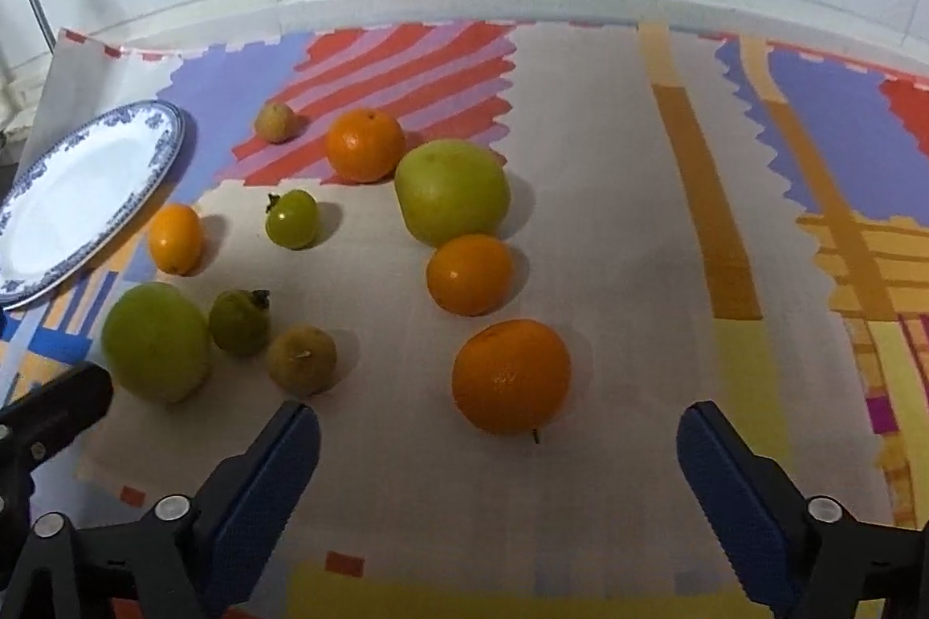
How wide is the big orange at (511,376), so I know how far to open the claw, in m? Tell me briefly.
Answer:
It measures about 0.039 m.
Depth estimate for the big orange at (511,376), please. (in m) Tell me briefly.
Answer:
That's 0.154 m.
